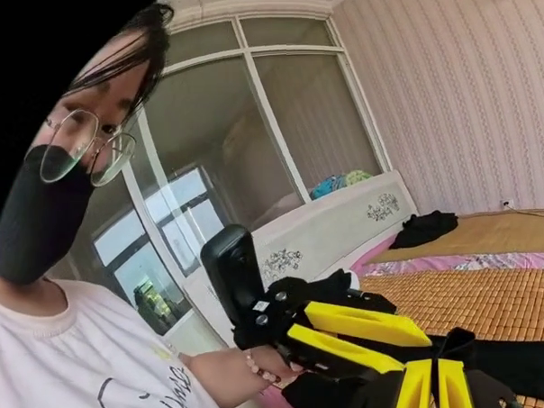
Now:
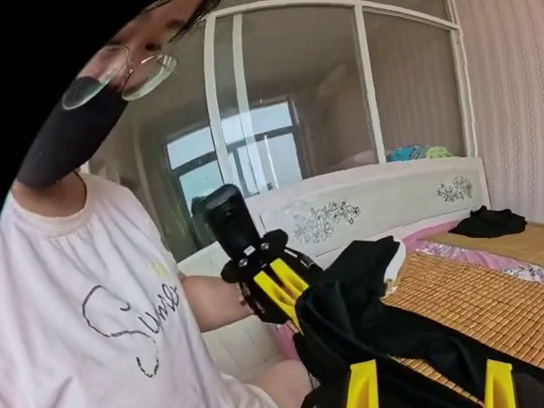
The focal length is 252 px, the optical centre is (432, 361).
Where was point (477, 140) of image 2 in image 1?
[389, 153]
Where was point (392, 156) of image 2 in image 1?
[314, 193]
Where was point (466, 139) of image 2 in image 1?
[377, 156]
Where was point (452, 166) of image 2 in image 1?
[373, 186]
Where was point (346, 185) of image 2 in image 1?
[281, 233]
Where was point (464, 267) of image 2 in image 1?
[416, 277]
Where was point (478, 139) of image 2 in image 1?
[389, 152]
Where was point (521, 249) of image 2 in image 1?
[462, 243]
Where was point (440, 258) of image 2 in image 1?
[391, 276]
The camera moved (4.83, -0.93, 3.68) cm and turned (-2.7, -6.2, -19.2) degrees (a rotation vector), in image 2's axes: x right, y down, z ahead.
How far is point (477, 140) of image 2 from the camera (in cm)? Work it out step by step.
In image 1: (389, 153)
Lens distortion: too large to triangulate
Estimated depth ≈ 162.0 cm
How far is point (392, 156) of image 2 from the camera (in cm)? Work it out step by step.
In image 1: (314, 193)
Lens distortion: too large to triangulate
Estimated depth ≈ 158.3 cm
